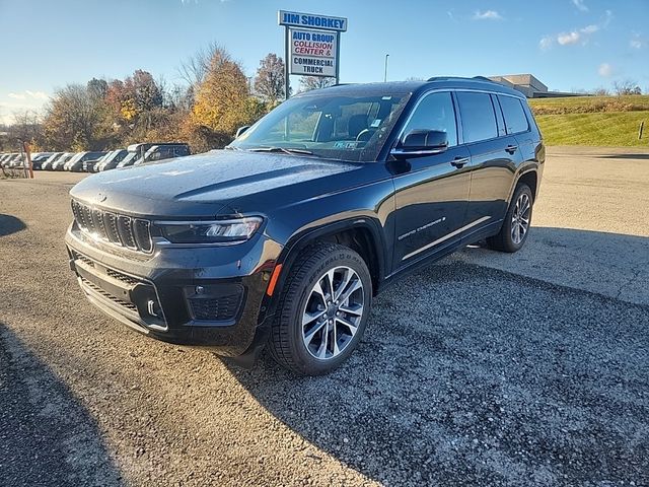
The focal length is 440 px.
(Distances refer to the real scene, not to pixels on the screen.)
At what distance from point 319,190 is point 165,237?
927 mm

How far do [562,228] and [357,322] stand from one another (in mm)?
5320

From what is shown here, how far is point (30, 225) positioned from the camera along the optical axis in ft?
23.9

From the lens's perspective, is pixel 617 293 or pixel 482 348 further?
pixel 617 293

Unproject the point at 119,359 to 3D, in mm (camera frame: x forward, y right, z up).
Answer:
(3066, -1432, -810)

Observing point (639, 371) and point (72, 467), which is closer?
point (72, 467)

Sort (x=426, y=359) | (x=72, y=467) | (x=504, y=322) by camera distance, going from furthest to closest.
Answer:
(x=504, y=322), (x=426, y=359), (x=72, y=467)

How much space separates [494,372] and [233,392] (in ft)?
5.51

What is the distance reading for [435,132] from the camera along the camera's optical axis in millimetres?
3123

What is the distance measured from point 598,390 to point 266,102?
111 feet

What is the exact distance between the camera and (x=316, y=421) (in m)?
2.44

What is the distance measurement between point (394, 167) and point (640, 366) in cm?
214

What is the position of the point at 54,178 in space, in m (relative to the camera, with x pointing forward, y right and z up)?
(20.88, -12.83, 3.11)

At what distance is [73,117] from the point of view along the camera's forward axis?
57.9 m

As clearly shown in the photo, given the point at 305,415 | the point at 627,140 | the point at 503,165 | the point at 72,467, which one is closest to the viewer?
the point at 72,467

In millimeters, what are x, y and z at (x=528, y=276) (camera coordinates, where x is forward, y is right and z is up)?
(4688, 2179, -351)

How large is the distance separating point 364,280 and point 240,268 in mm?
1025

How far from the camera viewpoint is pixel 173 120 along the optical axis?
144 feet

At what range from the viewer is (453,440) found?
2.27 m

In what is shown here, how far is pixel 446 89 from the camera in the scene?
3918 mm

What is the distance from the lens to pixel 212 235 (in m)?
2.29

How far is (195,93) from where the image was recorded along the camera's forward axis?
40.8m

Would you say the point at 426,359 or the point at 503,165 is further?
the point at 503,165
